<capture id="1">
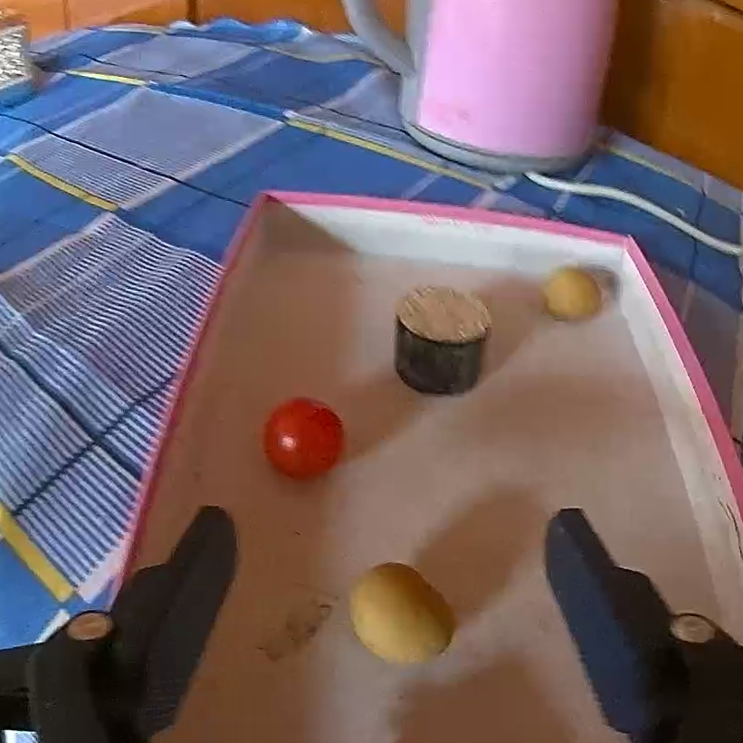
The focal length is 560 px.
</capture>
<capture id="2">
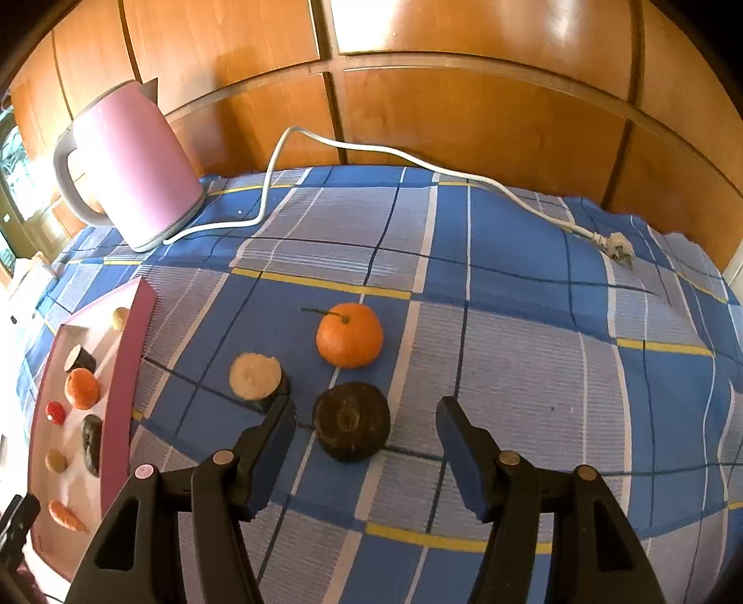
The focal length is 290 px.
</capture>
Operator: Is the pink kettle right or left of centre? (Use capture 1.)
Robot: Right
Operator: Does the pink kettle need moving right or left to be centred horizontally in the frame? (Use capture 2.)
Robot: Right
